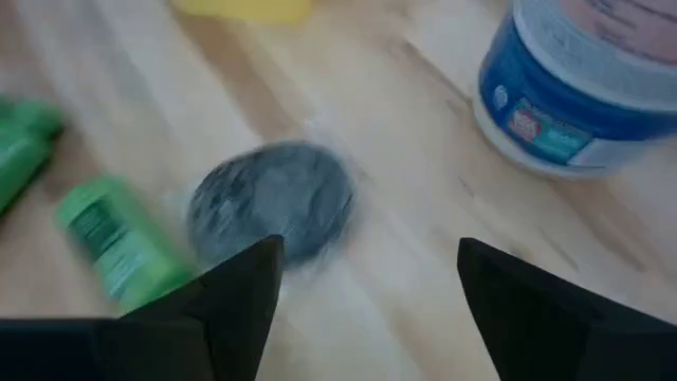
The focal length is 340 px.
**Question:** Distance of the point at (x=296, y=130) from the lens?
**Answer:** 233 millimeters.

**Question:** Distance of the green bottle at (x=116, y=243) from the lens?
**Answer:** 174 millimeters.

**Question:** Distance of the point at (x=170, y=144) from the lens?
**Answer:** 235 millimeters.

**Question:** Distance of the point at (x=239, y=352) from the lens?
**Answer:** 73 millimeters.

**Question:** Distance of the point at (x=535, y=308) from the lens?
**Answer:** 70 millimeters.

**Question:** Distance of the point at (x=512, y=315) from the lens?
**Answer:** 77 millimeters.

